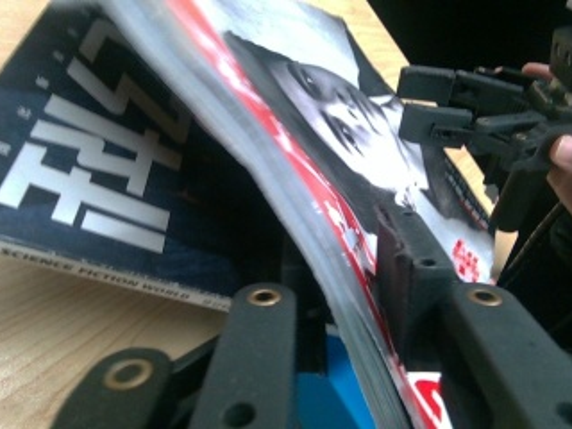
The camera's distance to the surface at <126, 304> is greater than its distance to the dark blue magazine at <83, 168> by 4.5 cm.
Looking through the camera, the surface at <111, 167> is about 11.7 cm away.
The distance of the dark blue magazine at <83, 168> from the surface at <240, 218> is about 4.9 cm.
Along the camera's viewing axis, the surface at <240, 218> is 13.4 cm out.
